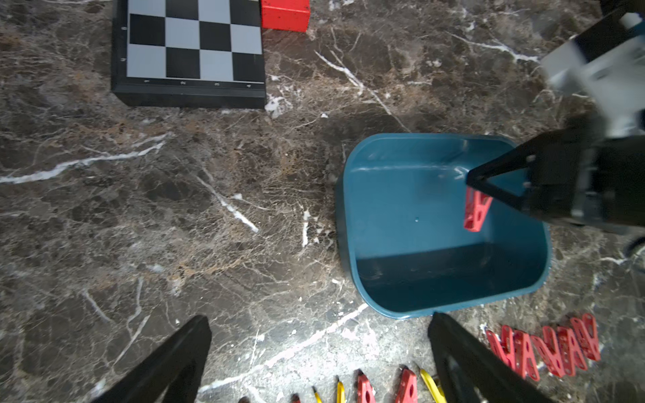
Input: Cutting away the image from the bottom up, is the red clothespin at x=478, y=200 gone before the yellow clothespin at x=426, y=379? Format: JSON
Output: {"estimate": "no"}
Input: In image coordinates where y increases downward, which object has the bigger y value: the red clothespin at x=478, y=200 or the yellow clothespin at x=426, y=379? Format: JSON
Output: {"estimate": "the yellow clothespin"}
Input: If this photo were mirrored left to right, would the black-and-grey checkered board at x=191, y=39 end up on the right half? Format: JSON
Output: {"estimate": "yes"}
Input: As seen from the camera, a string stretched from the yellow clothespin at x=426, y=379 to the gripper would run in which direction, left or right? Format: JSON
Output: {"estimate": "left"}
